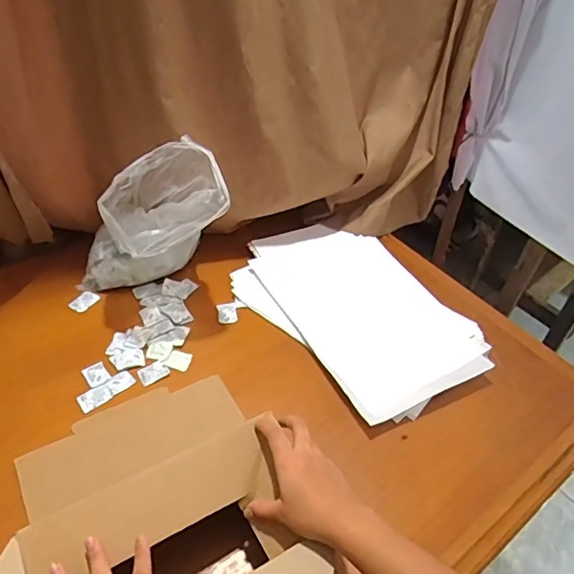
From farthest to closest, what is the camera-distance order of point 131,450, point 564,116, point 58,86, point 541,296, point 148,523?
point 541,296
point 564,116
point 58,86
point 131,450
point 148,523

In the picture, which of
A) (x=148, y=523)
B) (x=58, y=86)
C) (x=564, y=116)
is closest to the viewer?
(x=148, y=523)

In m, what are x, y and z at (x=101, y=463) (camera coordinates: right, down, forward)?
(-0.224, 0.213, 0.618)

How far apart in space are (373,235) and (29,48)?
0.63 metres

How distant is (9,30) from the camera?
2.057ft

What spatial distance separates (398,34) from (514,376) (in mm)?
605

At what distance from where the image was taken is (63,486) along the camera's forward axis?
594 mm

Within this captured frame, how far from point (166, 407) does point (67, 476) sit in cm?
14.1

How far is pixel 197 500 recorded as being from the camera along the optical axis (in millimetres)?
532

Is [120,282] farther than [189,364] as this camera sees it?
Yes

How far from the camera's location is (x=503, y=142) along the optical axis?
111.1 centimetres

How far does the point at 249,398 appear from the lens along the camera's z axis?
2.307 ft

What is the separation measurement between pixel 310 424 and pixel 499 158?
0.79 meters

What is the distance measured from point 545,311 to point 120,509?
5.165 ft

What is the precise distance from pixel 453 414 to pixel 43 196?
68.0 cm

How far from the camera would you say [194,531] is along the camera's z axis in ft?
1.85

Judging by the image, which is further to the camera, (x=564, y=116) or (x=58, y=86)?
(x=564, y=116)

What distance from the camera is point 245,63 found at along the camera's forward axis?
2.258 feet

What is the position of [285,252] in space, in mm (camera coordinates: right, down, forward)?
(-3, -62, 915)

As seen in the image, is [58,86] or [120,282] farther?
[120,282]

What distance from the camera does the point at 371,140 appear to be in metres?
0.95

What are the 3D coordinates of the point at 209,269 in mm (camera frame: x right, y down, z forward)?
(-133, -31, 880)

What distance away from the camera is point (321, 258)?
0.92m
